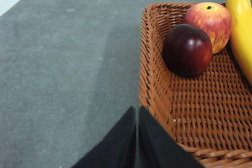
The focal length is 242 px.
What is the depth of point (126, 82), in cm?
32.6
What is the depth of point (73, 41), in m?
0.42
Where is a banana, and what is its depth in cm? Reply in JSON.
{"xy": [251, 41], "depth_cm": 32.2}
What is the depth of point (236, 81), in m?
0.32
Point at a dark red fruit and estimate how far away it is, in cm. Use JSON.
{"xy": [187, 49], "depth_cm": 29.3}
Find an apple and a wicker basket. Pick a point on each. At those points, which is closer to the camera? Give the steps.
Apple: at (209, 24), depth: about 33.1 cm
Wicker basket: at (219, 129), depth: about 25.1 cm
Comparison: 25.1 < 33.1
Closer to the camera: wicker basket
